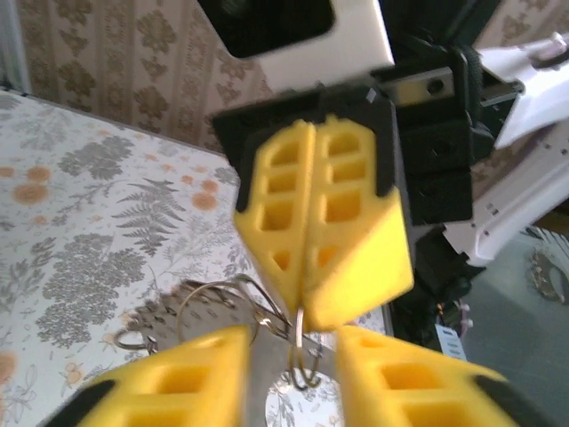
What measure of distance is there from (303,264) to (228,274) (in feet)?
1.352

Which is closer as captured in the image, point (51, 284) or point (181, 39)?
point (51, 284)

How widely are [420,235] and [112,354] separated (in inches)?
16.38

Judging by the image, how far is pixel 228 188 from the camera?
0.613 metres

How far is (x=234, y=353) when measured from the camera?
0.074 m

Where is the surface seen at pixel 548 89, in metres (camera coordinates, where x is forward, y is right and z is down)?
(0.243, 0.186, -0.088)

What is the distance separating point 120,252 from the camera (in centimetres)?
45.7

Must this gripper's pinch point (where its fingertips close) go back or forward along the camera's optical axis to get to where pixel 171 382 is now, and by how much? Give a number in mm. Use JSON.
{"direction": "back", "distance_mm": 22}

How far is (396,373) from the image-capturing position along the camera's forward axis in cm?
7.2

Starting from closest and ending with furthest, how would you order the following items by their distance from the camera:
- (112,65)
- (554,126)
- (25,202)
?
(554,126) → (25,202) → (112,65)

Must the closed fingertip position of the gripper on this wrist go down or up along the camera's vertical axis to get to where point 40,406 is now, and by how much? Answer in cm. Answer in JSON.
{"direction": "down", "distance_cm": 14.3}

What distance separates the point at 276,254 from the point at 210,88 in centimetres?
63.4

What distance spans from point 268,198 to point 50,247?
1.435ft

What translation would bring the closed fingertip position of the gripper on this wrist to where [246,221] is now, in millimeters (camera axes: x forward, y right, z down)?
(11, -14, -32)

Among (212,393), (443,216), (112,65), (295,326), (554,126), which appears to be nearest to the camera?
(212,393)

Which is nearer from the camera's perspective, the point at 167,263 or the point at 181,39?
the point at 167,263

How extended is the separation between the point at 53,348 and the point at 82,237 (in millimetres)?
150

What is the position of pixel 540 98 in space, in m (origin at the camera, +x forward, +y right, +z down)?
(0.244, 0.181, -0.083)

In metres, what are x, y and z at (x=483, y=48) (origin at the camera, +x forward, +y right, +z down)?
(0.587, 0.335, -0.283)

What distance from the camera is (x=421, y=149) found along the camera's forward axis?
0.137 m

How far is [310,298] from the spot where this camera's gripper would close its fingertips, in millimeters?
18

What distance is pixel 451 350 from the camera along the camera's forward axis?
0.520 meters

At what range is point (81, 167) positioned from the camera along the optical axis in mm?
537

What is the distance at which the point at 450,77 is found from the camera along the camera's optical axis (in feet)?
0.415

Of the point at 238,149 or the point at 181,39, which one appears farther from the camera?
the point at 181,39

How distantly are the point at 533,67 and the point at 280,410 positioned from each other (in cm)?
40.0

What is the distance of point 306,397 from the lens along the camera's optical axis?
1.322 feet
